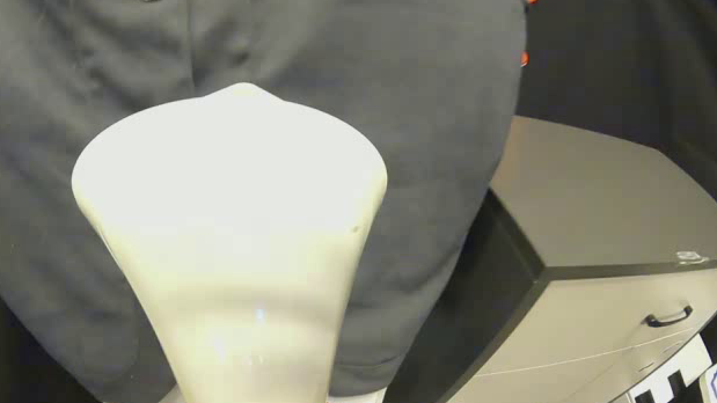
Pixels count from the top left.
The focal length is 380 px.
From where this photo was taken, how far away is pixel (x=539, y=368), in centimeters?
34.0 centimeters
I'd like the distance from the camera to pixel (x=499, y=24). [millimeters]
221 millimeters
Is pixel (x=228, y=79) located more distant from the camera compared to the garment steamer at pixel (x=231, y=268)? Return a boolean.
true
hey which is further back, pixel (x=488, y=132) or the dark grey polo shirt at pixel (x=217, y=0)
pixel (x=488, y=132)
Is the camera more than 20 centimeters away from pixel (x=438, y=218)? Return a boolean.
true
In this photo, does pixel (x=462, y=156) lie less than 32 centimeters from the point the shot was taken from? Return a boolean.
true
